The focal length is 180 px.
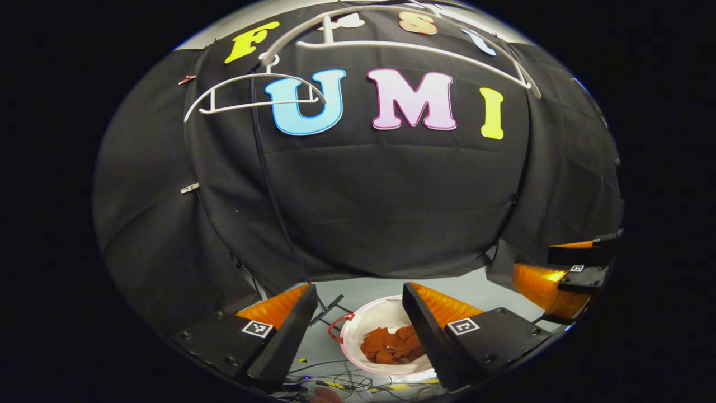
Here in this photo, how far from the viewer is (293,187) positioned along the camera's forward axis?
0.73 metres

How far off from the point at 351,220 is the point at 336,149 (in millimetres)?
375

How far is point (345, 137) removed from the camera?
24.94 inches

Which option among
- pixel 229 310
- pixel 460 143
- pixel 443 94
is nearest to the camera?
pixel 443 94

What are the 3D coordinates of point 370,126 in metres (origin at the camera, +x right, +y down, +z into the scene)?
(0.047, -0.333, 0.613)

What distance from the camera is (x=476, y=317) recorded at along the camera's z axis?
0.215 feet

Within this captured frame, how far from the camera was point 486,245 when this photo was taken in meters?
0.92

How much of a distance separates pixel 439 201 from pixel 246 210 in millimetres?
943

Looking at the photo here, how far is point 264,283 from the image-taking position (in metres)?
1.02

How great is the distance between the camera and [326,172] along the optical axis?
70.1cm

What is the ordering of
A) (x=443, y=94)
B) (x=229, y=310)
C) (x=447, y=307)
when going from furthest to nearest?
1. (x=229, y=310)
2. (x=443, y=94)
3. (x=447, y=307)

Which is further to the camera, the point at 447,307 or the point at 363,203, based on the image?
the point at 363,203

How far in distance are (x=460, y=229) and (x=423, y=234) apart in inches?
8.59

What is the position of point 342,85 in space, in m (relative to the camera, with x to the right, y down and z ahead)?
(-0.058, -0.505, 0.524)

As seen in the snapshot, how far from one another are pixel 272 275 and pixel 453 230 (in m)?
1.17

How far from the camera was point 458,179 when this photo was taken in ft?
2.26

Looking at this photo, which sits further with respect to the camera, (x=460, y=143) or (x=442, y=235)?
(x=442, y=235)

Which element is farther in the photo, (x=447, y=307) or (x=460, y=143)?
(x=460, y=143)

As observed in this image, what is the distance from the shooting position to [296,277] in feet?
3.61

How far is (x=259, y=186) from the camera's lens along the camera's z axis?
28.71 inches

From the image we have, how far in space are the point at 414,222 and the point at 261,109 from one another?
2.916ft

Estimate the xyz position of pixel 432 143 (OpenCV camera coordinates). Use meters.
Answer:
(0.299, -0.277, 0.629)

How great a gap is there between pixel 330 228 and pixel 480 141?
2.773ft
